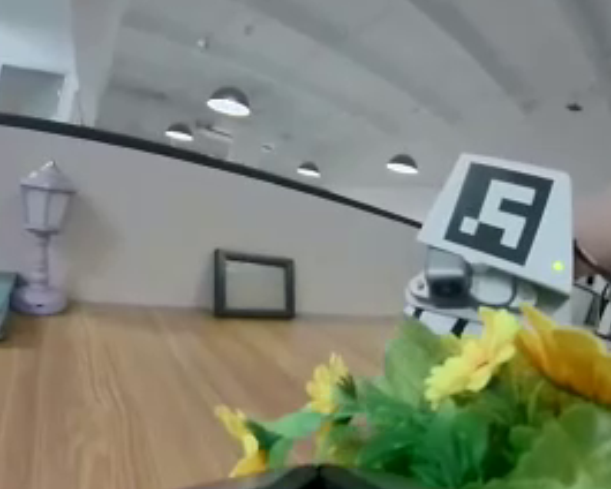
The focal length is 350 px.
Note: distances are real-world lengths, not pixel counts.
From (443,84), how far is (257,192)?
508.4cm

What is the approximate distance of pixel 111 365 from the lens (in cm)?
30.3

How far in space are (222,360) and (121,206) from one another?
0.28 meters

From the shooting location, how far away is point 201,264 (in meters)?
0.56

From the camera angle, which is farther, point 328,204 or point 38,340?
point 328,204

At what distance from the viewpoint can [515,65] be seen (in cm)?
381.3

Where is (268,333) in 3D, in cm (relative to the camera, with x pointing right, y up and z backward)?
(-5.7, -13.5, -51.6)

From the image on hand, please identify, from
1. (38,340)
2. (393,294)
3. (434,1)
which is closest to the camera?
(38,340)

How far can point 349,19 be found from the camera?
3.82 meters

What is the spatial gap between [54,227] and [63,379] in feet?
0.71

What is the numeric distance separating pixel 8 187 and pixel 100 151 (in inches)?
5.30

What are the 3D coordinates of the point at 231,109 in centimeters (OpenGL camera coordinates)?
(-85.3, 158.7, -397.8)

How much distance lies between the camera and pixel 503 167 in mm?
185

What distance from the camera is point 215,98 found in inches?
149.98

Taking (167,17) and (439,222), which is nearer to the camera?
(439,222)

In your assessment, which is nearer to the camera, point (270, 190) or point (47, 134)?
point (47, 134)

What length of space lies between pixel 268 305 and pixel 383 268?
1.065ft

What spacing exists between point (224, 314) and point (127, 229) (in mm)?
199

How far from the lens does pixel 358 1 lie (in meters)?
3.48

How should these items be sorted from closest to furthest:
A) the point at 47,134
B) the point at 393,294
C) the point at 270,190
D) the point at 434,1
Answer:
1. the point at 47,134
2. the point at 270,190
3. the point at 393,294
4. the point at 434,1

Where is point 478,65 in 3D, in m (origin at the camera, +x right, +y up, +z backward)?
(2.182, 2.358, -4.056)

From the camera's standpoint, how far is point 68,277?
444mm

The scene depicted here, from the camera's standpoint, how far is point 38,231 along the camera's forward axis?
1.221ft
